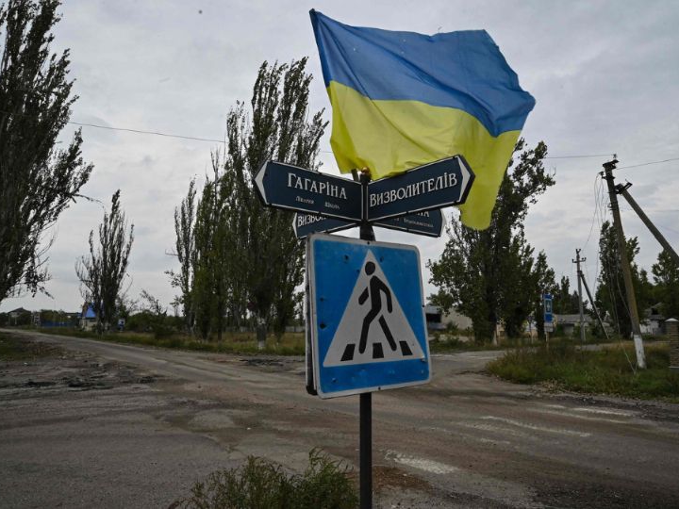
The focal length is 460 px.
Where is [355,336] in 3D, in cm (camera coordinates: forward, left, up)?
(203, -7, -37)

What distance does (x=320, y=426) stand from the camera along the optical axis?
6702 millimetres

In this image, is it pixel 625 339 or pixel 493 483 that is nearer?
pixel 493 483

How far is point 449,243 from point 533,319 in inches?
777

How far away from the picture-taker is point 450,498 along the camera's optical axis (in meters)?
3.91

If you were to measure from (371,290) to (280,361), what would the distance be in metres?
15.9

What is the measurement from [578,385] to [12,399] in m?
12.8

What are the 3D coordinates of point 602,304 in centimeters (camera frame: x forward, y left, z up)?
(5347, -3072, -591)

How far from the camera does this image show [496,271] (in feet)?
92.1

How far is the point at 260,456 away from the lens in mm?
5088

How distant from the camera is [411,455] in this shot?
17.1 ft

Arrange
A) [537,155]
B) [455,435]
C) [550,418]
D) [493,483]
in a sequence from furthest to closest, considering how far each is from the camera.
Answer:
[537,155]
[550,418]
[455,435]
[493,483]

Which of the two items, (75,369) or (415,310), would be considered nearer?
(415,310)

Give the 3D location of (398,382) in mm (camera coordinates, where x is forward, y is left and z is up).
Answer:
(2161, -279, -605)

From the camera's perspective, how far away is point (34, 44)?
17.9 m

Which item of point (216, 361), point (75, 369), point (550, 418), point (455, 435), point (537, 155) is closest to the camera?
point (455, 435)

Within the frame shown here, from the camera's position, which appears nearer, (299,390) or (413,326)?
(413,326)

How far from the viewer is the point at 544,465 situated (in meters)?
5.03

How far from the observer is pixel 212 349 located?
922 inches

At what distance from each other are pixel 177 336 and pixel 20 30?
65.1 feet

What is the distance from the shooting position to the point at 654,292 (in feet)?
152

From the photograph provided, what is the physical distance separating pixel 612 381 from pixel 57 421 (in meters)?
12.4

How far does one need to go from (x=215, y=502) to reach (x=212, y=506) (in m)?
0.18
